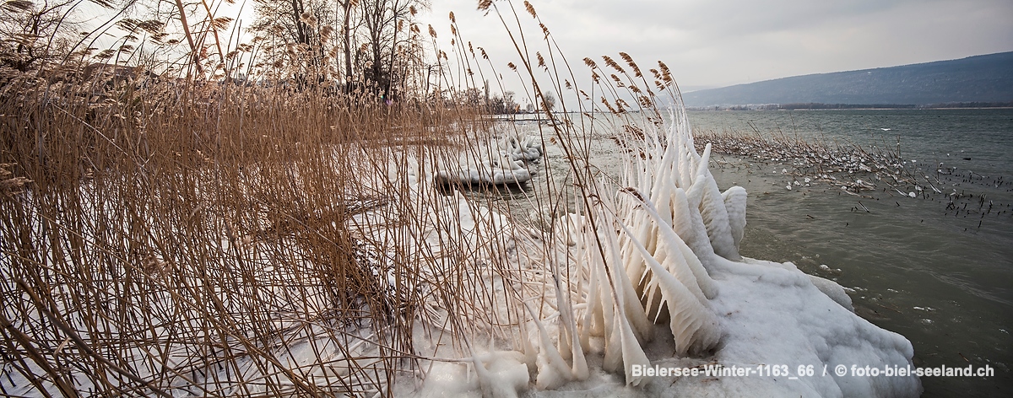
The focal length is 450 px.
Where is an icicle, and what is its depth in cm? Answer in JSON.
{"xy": [683, 310], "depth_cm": 173.8}
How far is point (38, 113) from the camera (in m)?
1.765
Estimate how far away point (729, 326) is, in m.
1.835
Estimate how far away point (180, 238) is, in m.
1.593
